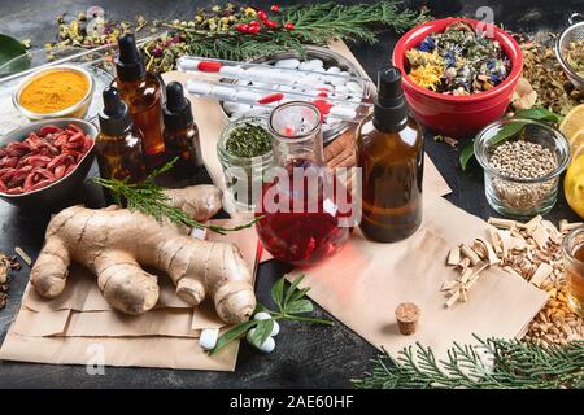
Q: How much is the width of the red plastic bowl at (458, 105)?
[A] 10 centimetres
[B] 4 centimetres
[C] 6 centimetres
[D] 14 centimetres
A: A
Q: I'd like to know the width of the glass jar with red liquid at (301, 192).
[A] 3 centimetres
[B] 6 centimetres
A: B
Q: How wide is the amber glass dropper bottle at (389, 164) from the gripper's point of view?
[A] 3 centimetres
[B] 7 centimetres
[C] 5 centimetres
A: C
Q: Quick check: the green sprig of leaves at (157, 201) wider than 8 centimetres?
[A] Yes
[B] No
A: B
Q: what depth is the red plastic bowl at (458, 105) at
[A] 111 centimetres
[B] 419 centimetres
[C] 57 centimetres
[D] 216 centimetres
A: A
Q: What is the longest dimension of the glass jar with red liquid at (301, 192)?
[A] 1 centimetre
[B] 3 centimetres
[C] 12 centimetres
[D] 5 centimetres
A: C
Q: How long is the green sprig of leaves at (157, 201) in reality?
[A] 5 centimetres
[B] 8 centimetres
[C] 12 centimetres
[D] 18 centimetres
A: C
